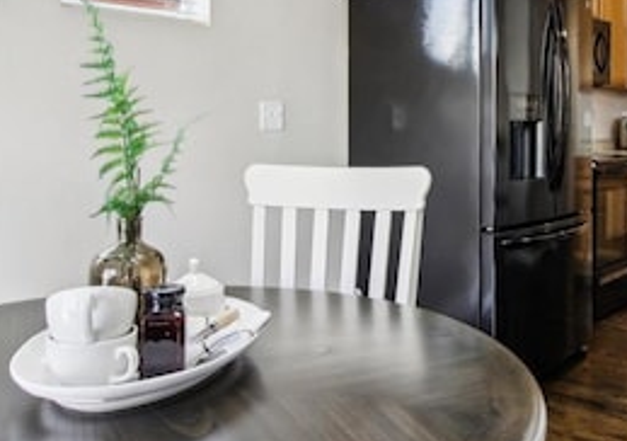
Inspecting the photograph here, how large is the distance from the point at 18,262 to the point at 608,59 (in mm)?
4177

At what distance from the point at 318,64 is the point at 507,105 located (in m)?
0.84

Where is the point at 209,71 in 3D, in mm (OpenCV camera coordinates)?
(-372, -564, 2613)

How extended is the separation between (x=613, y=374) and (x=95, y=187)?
92.5 inches

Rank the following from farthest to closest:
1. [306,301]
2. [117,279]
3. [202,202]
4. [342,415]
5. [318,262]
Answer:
[202,202] → [318,262] → [306,301] → [117,279] → [342,415]

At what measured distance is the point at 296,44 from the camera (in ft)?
9.47

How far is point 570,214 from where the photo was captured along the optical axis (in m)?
3.06

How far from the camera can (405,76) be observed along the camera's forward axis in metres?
2.87

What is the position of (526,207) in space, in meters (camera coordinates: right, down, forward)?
(0.90, -0.06, 2.81)

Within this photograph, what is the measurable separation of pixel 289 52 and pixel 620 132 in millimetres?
3546

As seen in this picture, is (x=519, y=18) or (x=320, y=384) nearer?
(x=320, y=384)

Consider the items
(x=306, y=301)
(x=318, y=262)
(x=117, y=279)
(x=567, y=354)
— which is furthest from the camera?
(x=567, y=354)

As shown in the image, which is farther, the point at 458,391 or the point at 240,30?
the point at 240,30

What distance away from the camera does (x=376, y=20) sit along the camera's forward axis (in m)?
2.95

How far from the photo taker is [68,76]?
7.44 ft

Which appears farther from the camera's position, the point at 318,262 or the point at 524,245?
the point at 524,245

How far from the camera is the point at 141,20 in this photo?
7.95 ft

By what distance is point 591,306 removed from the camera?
3508 mm

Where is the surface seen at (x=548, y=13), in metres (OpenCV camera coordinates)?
(1.02, -0.90, 2.82)

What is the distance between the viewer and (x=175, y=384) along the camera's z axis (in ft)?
3.11

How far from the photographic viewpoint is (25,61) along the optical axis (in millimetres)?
2180

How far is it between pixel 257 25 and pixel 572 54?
1450mm

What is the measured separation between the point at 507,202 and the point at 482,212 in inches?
4.6
